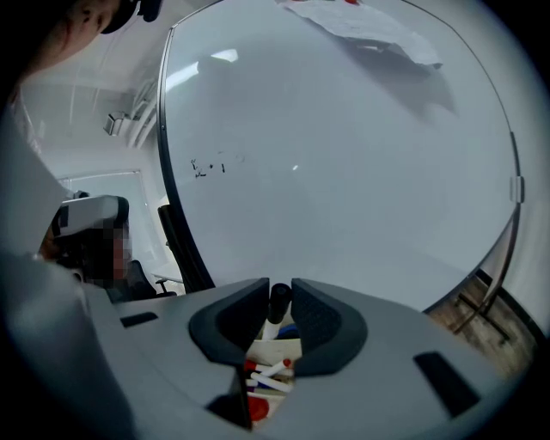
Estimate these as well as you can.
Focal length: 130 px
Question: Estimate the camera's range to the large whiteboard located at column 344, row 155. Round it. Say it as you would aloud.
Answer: Eleven centimetres.

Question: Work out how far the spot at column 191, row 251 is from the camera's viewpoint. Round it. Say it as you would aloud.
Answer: Fifteen centimetres.

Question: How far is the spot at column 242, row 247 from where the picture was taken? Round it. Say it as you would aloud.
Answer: Fourteen centimetres.

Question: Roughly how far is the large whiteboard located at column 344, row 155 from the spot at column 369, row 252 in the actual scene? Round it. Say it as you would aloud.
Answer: Eleven centimetres.

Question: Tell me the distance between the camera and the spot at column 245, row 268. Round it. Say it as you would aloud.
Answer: Fifteen centimetres.

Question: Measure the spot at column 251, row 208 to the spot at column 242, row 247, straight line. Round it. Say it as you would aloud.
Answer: Five centimetres.

